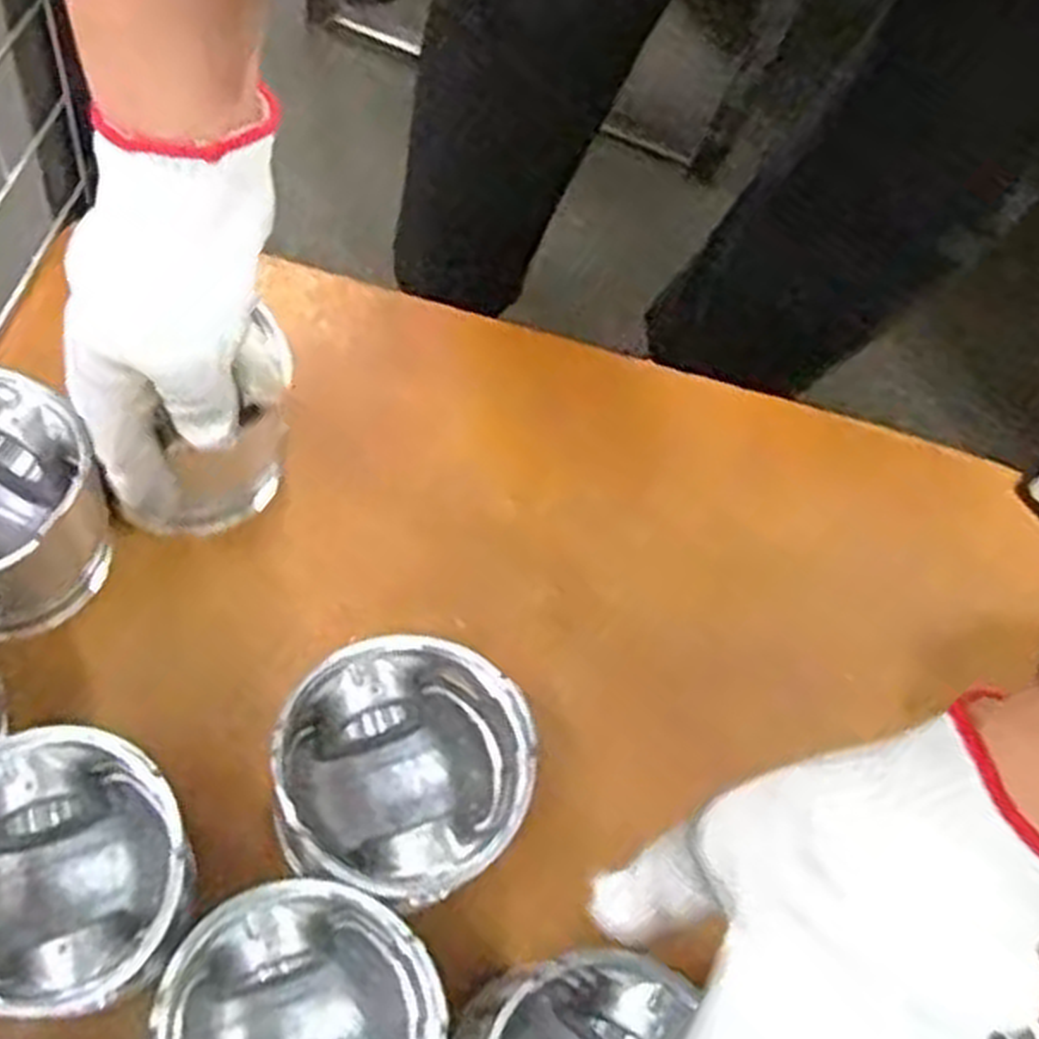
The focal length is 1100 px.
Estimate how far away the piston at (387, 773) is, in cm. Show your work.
Opposite edges: (402, 634), (402, 913)
True span ≈ 10.4 cm
Span in the image = 913 − 634 = 279 px
Distance = focal length × true span / span in the image = 1100 × 10.4 / 279 = 41.0 cm
